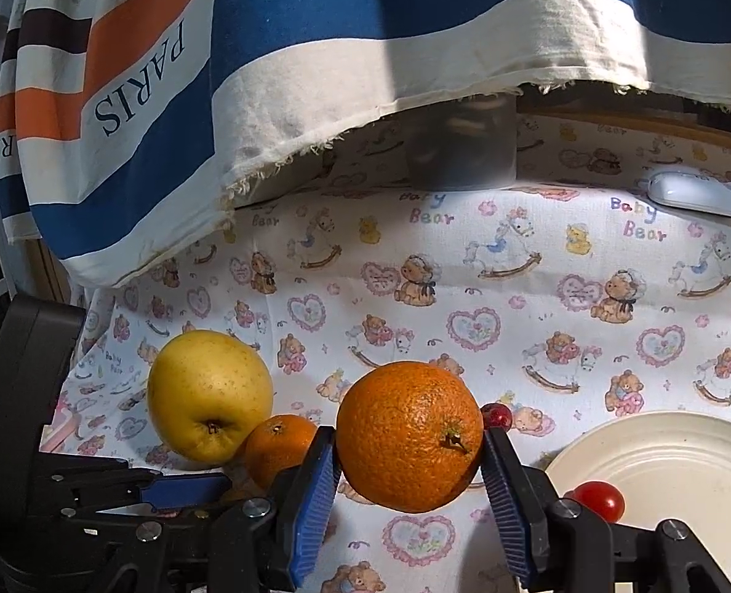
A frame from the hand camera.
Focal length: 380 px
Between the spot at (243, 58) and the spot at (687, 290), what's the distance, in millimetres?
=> 269
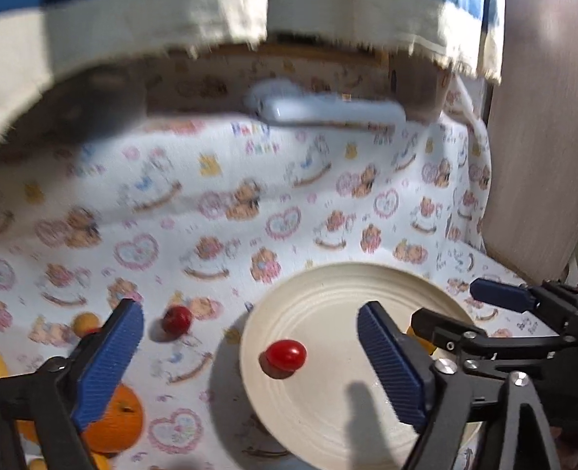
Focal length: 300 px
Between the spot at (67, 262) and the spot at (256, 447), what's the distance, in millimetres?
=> 193
